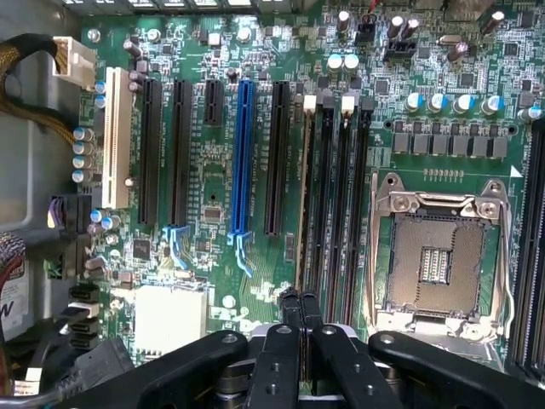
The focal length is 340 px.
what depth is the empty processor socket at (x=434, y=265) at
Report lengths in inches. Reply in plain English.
From where the picture was taken, the empty processor socket at (x=434, y=265) is about 7.6 inches away.
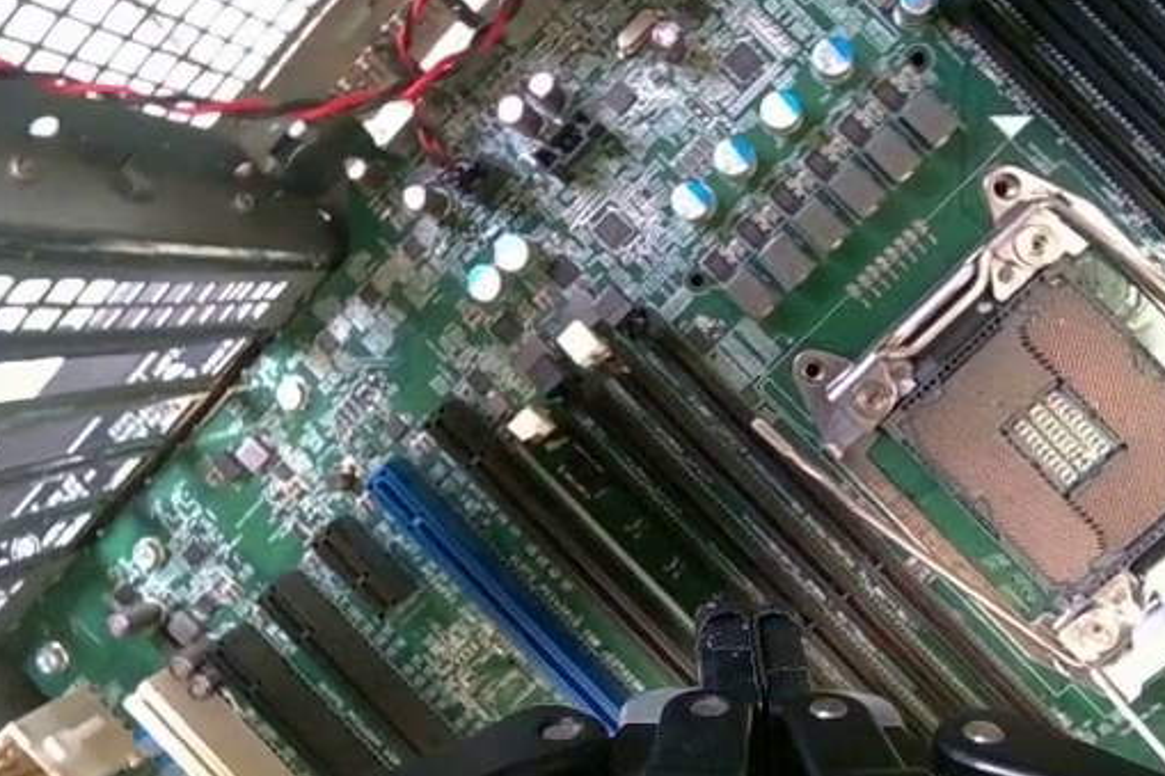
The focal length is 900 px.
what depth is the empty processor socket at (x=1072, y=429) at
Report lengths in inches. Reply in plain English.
From where the picture was taken, the empty processor socket at (x=1072, y=429) is about 7.6 inches away.
